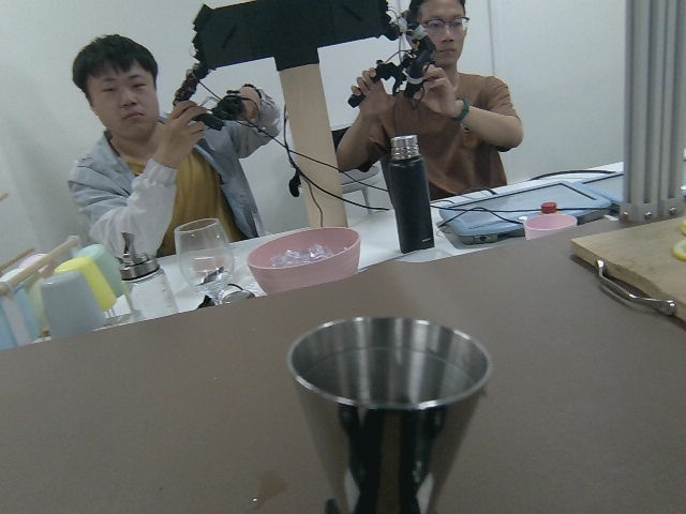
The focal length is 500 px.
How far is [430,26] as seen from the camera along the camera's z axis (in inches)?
60.31

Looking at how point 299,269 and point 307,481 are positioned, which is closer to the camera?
point 307,481

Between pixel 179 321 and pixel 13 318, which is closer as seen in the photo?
pixel 179 321

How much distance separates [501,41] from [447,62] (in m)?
1.027

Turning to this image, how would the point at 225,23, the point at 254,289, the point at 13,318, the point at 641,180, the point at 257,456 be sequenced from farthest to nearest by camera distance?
the point at 225,23, the point at 254,289, the point at 13,318, the point at 641,180, the point at 257,456

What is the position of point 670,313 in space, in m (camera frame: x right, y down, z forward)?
(0.277, 0.045, 0.421)

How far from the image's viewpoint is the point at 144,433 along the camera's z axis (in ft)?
1.344

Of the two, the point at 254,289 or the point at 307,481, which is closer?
the point at 307,481

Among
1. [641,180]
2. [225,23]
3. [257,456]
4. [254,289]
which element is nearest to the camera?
[257,456]

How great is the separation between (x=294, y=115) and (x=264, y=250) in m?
0.410

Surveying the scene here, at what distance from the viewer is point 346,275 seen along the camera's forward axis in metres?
0.788

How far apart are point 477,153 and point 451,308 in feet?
3.969

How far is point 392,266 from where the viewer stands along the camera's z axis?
0.647m

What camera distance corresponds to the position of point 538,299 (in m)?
0.497

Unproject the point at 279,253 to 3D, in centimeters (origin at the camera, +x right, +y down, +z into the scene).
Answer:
(-11.5, -1.2, 89.3)

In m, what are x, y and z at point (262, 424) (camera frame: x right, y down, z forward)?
(-0.064, 0.129, 0.391)

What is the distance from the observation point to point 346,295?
0.597 metres

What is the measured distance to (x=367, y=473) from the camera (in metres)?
0.183

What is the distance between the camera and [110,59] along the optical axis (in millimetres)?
1150

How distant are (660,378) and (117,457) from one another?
16.09 inches

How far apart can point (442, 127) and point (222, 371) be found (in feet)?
4.318

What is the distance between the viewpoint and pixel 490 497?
28.8cm

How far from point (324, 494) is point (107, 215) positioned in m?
1.067
